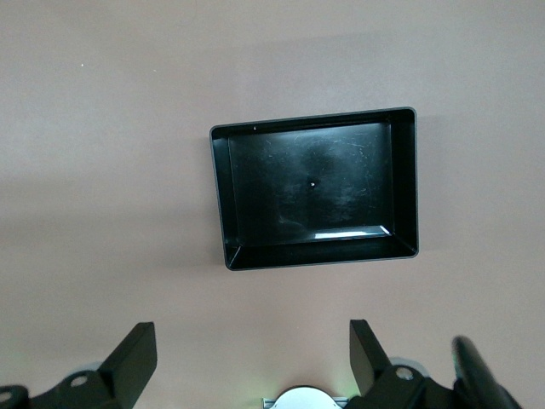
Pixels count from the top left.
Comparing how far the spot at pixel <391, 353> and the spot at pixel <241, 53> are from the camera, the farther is the spot at pixel <391, 353>.
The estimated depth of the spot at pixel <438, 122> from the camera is 59.3 cm.
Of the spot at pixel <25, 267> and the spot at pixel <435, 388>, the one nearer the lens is the spot at pixel <435, 388>.
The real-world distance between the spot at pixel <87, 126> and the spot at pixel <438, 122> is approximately 65.5 cm.
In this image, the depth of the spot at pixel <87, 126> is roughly 62.6 cm.
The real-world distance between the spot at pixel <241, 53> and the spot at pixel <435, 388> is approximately 59.9 cm.
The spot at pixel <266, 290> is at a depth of 67.0 cm.
